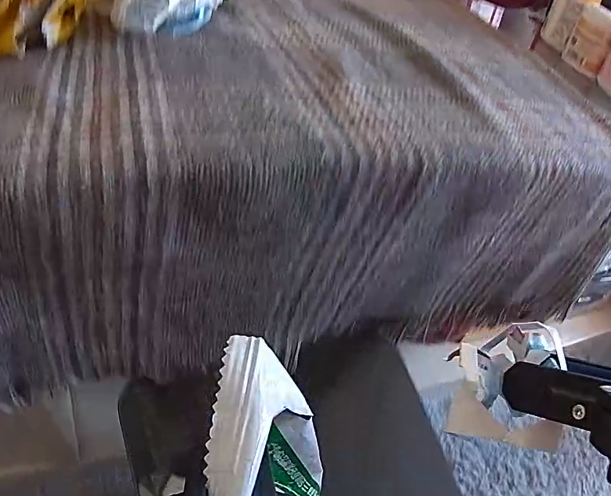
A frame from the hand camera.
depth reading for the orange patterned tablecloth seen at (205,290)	not found
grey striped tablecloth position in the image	(150,148)
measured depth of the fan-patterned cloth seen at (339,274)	fan-patterned cloth not visible
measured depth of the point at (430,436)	294 millimetres
